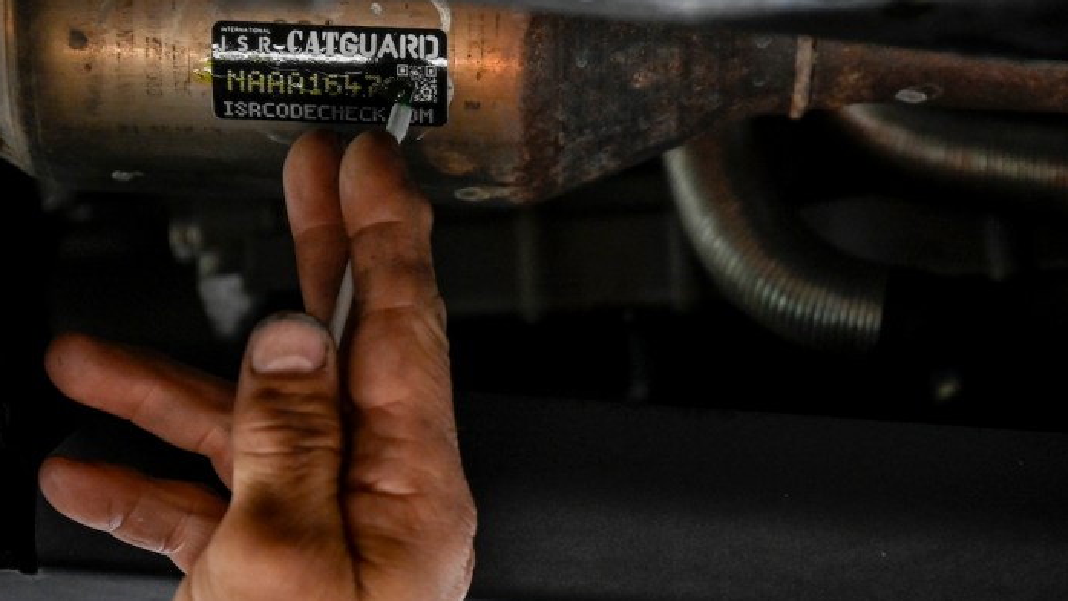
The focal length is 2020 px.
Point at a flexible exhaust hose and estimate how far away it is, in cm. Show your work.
Position in the image: (771, 246)
Opposite edges: (676, 147), (866, 350)
Apparent size = √((866 − 676)² + (350 − 147)²) = 278 px
Real size ≈ 8.2 cm
Distance from the camera = focal length × real size ÷ apparent size = 2020 × 8.2 ÷ 278 = 59.6 cm
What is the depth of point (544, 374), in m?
0.643
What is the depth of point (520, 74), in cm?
50.1
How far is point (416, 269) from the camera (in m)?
0.471
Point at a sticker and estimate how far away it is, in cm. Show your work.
Position in the image: (327, 71)
Opposite edges: (210, 68), (446, 74)
Apparent size = √((446 − 210)² + (74 − 68)²) = 236 px
Real size ≈ 5.8 cm
Distance from the camera = focal length × real size ÷ apparent size = 2020 × 5.8 ÷ 236 = 49.6 cm
